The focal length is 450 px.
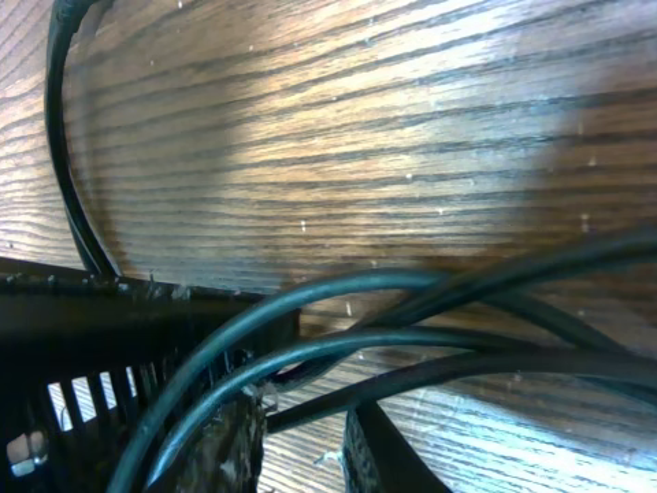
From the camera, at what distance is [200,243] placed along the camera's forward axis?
132 mm

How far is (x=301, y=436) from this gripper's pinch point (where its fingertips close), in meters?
0.042

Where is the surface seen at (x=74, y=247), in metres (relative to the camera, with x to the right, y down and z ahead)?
(-0.104, 0.000, 0.176)

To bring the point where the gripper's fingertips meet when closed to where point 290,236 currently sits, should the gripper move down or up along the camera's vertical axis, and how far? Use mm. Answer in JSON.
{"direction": "up", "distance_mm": 37}

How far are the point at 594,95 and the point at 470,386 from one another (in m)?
0.061

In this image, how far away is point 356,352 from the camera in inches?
4.32

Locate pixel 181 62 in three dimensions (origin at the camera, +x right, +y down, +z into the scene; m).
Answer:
(-0.039, -0.049, 0.116)

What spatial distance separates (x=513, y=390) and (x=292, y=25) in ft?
0.293

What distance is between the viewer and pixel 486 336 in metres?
0.088

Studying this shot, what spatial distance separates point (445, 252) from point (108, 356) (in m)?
0.066

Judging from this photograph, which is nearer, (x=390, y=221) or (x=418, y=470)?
(x=418, y=470)

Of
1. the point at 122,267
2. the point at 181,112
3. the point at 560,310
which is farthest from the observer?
the point at 122,267

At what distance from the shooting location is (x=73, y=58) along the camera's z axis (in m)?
0.142

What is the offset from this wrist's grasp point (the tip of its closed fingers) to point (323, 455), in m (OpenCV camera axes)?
(0.003, 0.026, 0.034)

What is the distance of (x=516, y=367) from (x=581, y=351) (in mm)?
11

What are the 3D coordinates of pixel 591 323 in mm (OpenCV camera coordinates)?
(46, 14, 80)

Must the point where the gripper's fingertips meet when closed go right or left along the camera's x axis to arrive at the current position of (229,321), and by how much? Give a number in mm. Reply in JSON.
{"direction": "left", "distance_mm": 17}

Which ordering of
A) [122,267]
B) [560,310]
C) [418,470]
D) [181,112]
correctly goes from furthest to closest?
[122,267] → [181,112] → [560,310] → [418,470]

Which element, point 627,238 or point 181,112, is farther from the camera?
point 181,112

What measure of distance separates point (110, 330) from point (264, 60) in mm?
67

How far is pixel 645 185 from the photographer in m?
0.070

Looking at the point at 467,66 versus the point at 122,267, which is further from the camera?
the point at 122,267

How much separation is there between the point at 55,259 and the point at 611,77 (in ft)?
0.675

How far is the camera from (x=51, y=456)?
7.2 centimetres

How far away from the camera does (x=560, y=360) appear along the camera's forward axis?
7.9 cm

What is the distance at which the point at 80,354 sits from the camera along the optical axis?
0.071 m

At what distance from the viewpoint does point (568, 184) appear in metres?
0.076
